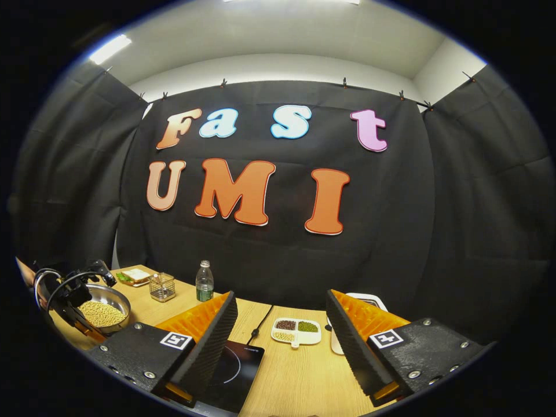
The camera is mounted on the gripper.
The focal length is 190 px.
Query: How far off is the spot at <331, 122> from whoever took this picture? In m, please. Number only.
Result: 0.741
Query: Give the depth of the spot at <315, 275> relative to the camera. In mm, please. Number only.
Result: 699
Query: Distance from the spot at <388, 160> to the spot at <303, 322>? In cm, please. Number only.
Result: 81.4
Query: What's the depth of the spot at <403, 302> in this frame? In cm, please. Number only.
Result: 61.8
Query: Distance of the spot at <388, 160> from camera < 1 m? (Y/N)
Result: Y.
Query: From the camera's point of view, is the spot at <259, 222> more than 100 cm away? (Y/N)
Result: N.
